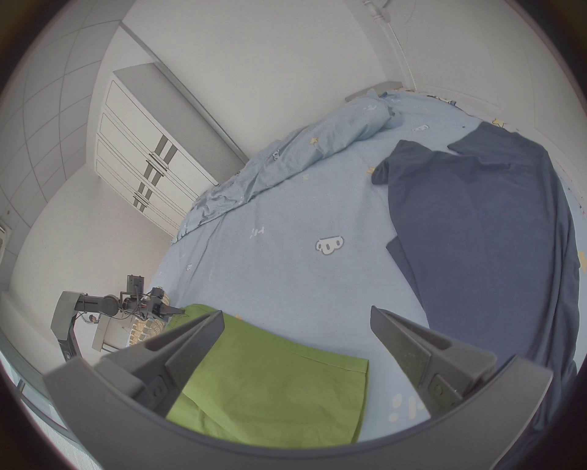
I'd like to know which is nearer the camera: the point at (320,91) or the point at (337,371).
[A] the point at (320,91)
[B] the point at (337,371)
Answer:
B
Is the point at (220,130) nearer to the point the photo was taken from than the point at (245,202)?
[A] No
[B] Yes
Answer:
A
What depth would a depth sensor at the camera report for the point at (227,108)?
[A] 123 millimeters
[B] 1170 millimeters
[C] 261 millimeters
[D] 552 millimeters
Answer:
B
What's the depth of the point at (227,171) in this frame?
[A] 2697 millimeters
[B] 1387 millimeters
Answer:
B
Could you estimate how far the point at (271,139) is from the camera?
[A] 4915 millimeters
[B] 9243 millimeters
[C] 1389 millimeters
[D] 2613 millimeters
Answer:
C
